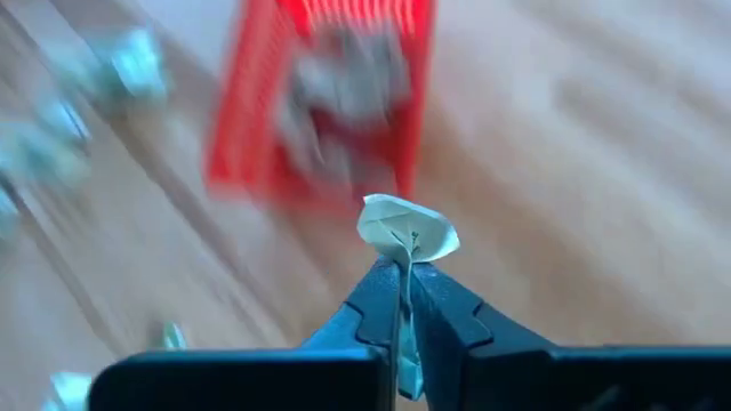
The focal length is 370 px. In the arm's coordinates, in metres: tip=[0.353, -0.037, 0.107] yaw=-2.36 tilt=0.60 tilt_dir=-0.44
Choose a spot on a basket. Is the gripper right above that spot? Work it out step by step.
Basket: at (249, 170)
Spot straight below the gripper: (435, 277)
Error right in the image: about -0.107 m
Error up in the image: about 0.063 m
Image right, in the arm's axes = (cos(yaw), sin(yaw)) = (cos(-2.36), sin(-2.36)) = (-0.710, -0.704)
Image up, in the arm's axes = (-sin(yaw), cos(yaw)) = (0.704, -0.710)
Move = error right * image right + error up * image up = -0.107 * (-0.710, -0.704) + 0.063 * (0.704, -0.710) = (0.120, 0.031) m
New position = tip + move = (0.353, -0.037) + (0.120, 0.031) = (0.473, -0.006) m
Distance to move = sqrt(0.120^2 + 0.031^2) = 0.124 m
Lined up (within 0.02 m)? 0.124 >= 0.02, so no
